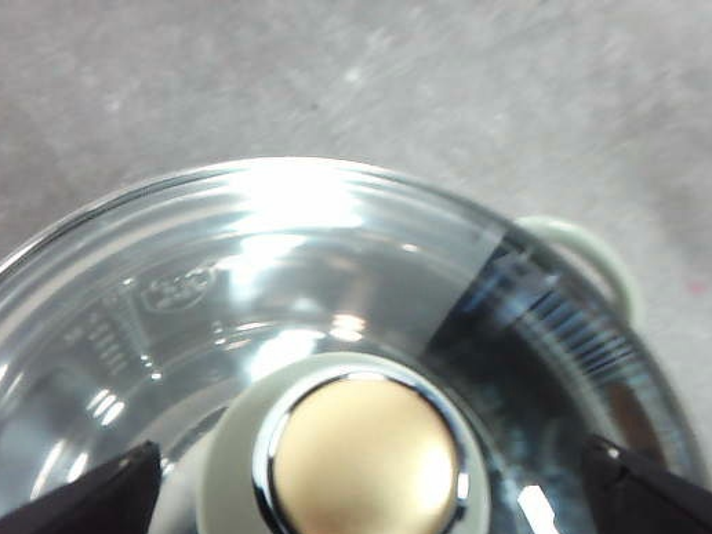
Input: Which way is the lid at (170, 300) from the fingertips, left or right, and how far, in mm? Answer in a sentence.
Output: The sideways correction needed to align the end effector with the lid at (170, 300) is 72 millimeters left.
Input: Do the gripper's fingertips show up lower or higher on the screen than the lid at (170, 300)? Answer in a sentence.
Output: In the photo, the gripper's fingertips appear lower than the lid at (170, 300).
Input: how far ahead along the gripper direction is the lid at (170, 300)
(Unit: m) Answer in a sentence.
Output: Measured along the approach axis, the fingertips are short of the lid at (170, 300) by 0.098 meters.
